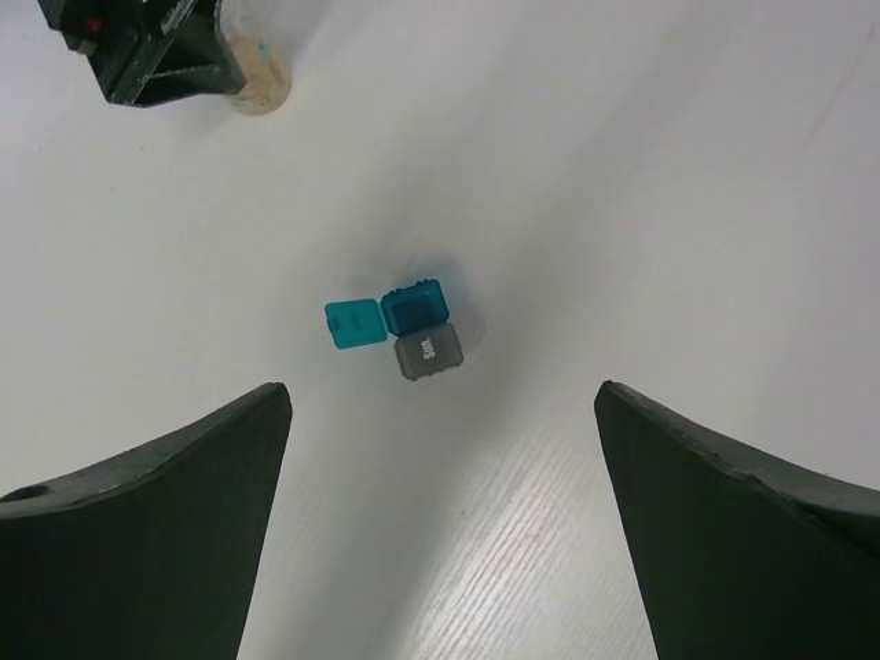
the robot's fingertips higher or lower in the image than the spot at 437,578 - higher
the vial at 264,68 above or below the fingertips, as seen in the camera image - above
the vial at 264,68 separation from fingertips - 11.8 inches
